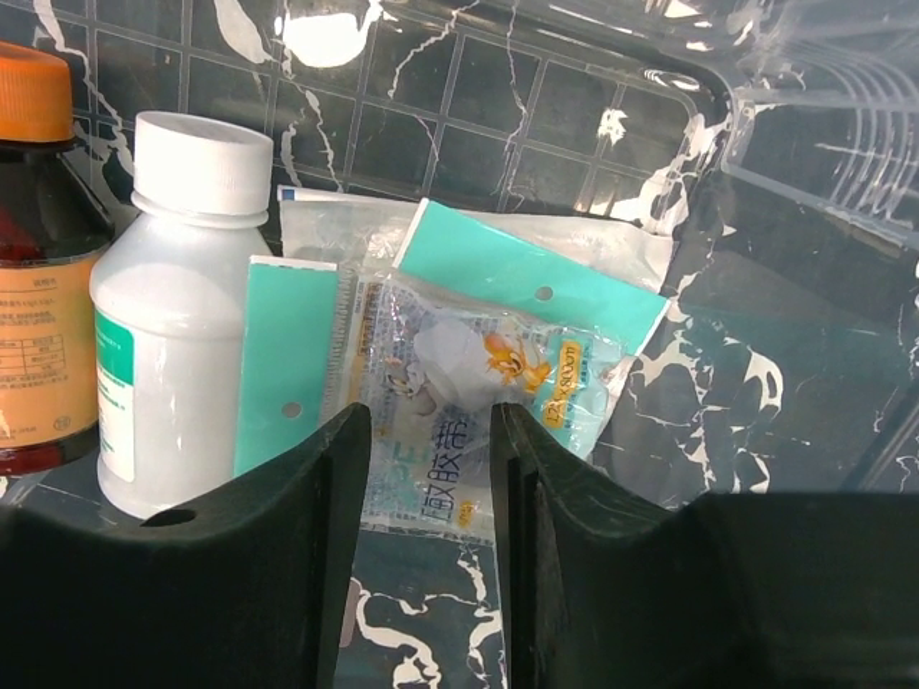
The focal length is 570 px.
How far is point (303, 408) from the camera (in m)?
0.142
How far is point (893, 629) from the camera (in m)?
0.029
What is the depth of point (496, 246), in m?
0.148
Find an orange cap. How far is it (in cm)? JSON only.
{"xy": [36, 101], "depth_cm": 12.1}
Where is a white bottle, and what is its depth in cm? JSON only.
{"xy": [167, 287], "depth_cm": 12.3}
